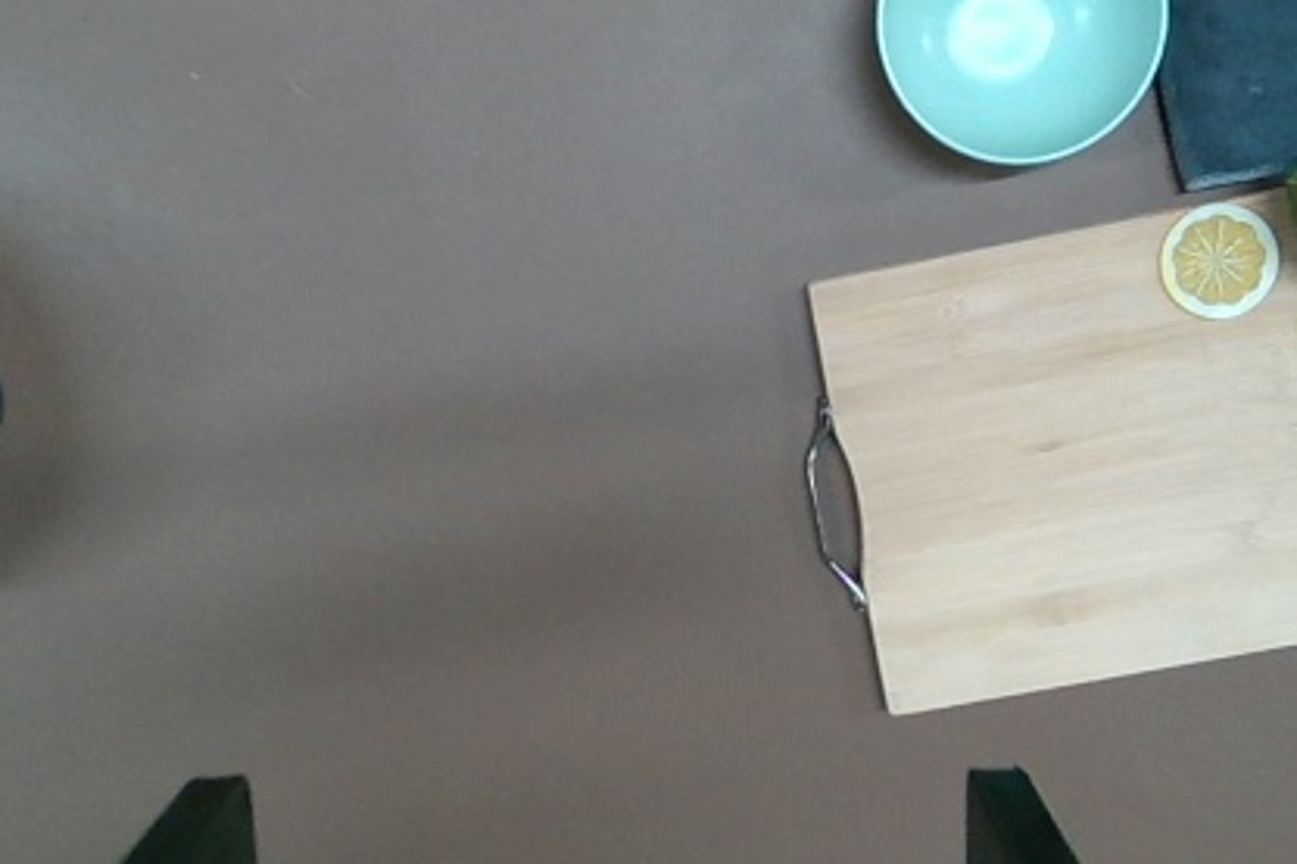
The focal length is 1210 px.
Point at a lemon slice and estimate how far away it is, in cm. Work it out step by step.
Location: (1220, 254)
Edges: (1161, 260), (1276, 260)
Apparent span = 1276 - 1161 = 115 px
True span ≈ 5.8 cm
Distance = focal length * true span / apparent span = 1210 * 5.8 / 115 = 61.0 cm
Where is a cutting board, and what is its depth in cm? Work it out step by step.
Location: (1080, 456)
Edges: (1127, 223), (1205, 659)
Apparent span = sqrt((1205 - 1127)^2 + (659 - 223)^2) = 443 px
True span ≈ 23.4 cm
Distance = focal length * true span / apparent span = 1210 * 23.4 / 443 = 63.9 cm
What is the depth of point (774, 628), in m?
0.648
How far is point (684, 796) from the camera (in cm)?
66.3
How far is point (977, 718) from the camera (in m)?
0.650
